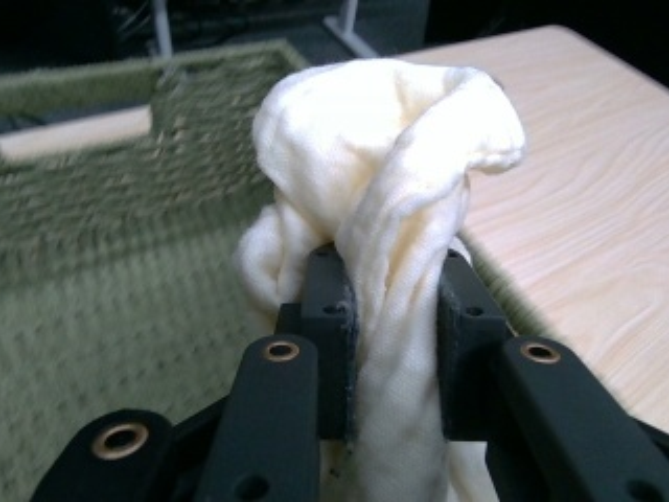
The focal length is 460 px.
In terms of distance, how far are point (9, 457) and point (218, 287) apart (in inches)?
5.40

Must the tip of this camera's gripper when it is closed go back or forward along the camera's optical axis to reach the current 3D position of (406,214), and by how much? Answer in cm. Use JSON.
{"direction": "back", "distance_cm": 2.6}

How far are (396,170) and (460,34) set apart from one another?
173.4 cm

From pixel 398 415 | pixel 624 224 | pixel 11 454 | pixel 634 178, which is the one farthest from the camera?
pixel 634 178

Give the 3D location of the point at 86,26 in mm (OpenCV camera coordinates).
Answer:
(-681, -618, 1251)

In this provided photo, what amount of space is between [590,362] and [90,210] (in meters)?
0.352

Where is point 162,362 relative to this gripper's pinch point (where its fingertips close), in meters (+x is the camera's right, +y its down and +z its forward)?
(-0.112, 0.058, 0.152)

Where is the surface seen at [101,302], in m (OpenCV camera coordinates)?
(-0.145, 0.032, 0.284)

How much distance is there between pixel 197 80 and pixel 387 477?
25.5 centimetres

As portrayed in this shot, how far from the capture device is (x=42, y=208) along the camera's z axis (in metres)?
0.286

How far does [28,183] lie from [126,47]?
1609mm

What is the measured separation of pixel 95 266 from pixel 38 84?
0.118 meters

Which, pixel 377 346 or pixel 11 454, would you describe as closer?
pixel 377 346

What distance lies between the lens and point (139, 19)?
159.1 centimetres

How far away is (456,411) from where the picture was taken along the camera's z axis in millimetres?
80

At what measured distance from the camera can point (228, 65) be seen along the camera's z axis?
274mm

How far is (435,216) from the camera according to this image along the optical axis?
8.9 cm

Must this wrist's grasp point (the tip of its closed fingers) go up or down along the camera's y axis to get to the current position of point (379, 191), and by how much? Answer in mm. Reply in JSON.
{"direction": "up", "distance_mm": 19}

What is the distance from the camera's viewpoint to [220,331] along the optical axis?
0.281 metres

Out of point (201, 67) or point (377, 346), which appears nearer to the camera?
point (377, 346)

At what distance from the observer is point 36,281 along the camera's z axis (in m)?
0.288

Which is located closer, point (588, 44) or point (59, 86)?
point (59, 86)

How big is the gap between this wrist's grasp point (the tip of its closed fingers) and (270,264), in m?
0.028

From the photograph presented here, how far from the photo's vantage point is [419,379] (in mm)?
83

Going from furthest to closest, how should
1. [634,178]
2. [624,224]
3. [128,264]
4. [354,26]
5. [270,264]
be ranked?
[354,26] > [634,178] > [624,224] > [128,264] > [270,264]

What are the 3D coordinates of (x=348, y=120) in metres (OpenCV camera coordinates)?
(0.003, -0.029, 0.100)

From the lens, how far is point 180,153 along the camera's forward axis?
30.5 centimetres
